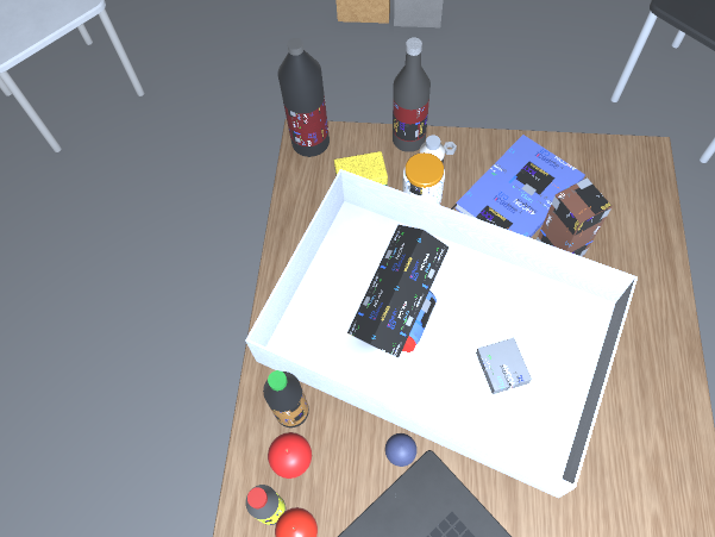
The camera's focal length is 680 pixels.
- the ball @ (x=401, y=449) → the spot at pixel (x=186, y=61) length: 7 ft
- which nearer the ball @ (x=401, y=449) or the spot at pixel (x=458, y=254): The ball @ (x=401, y=449)
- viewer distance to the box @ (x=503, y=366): 4 ft
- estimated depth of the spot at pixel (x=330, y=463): 4 ft
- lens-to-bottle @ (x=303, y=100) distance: 4 ft
